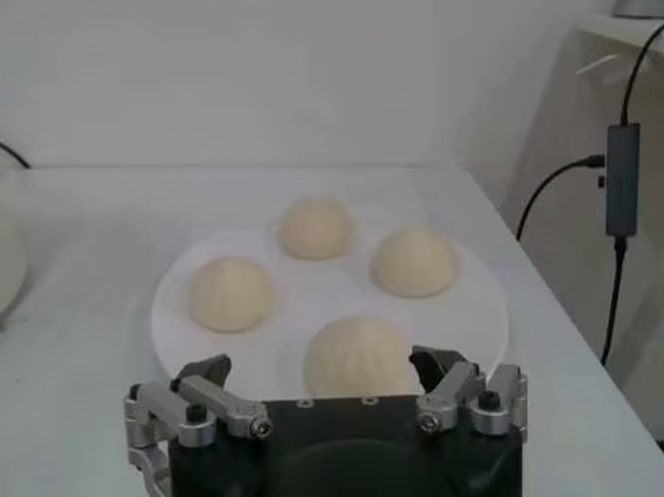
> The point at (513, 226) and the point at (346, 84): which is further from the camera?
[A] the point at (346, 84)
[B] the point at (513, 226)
B
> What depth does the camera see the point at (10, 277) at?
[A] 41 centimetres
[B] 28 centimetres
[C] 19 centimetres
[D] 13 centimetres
A
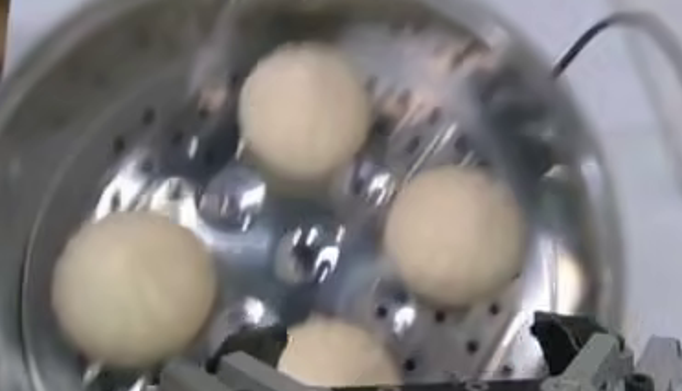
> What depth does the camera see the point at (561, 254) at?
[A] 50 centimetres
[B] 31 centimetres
B
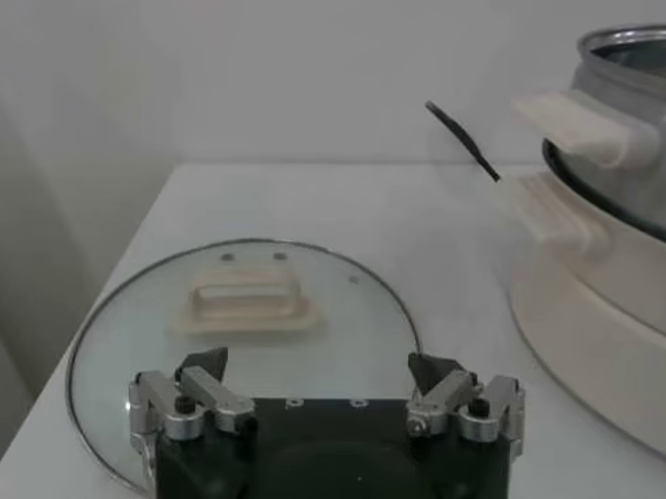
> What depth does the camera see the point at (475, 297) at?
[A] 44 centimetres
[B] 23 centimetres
A
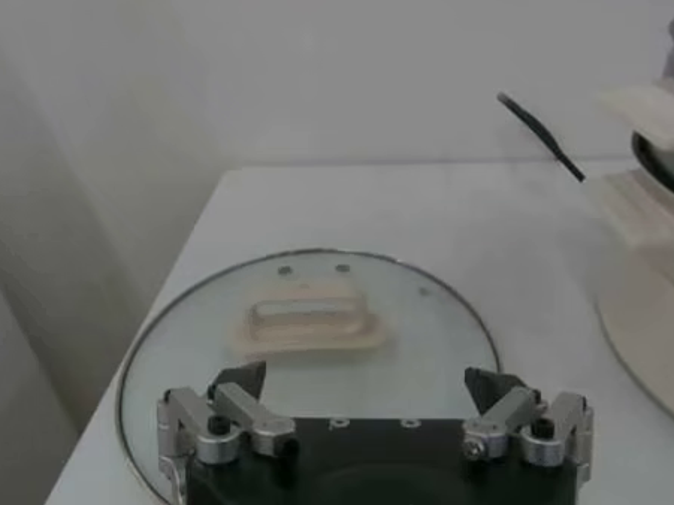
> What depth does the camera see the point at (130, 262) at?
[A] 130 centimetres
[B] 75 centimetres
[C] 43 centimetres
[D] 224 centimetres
B
